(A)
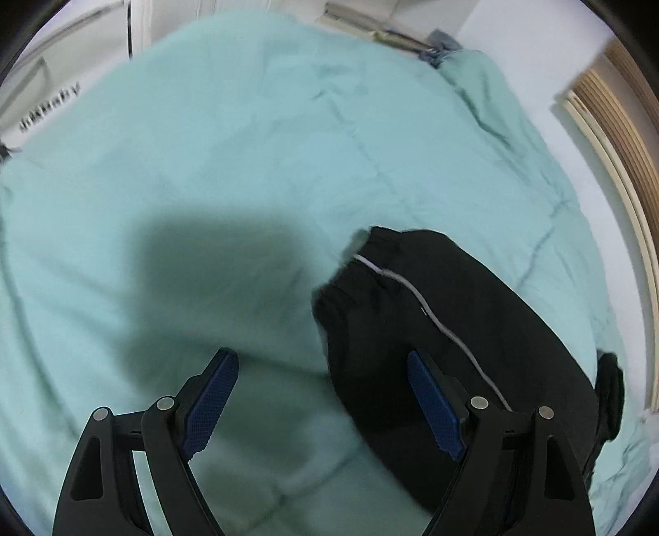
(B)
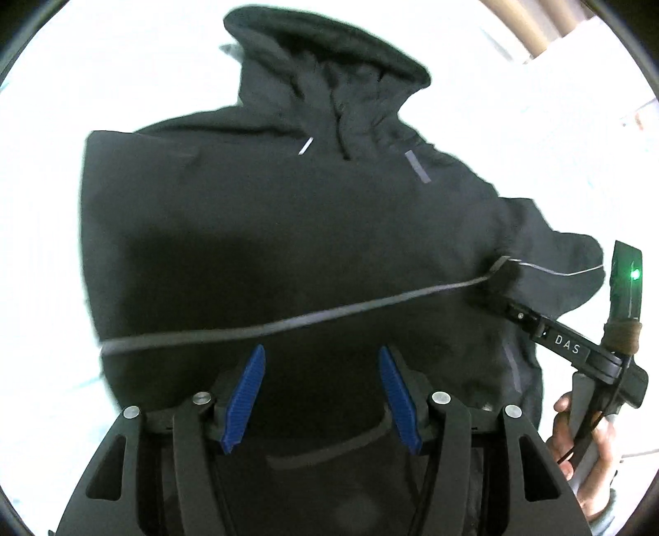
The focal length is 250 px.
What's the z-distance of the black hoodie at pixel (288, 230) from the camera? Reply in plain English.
I'd estimate 7.6 in.
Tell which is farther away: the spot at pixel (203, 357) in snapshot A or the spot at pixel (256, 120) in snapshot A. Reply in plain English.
The spot at pixel (256, 120) in snapshot A.
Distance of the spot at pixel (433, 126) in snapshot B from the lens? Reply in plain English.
It's 13.9 in away.
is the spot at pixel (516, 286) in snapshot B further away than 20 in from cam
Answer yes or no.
No.
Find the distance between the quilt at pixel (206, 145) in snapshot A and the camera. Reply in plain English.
About 5.6 in from the camera.
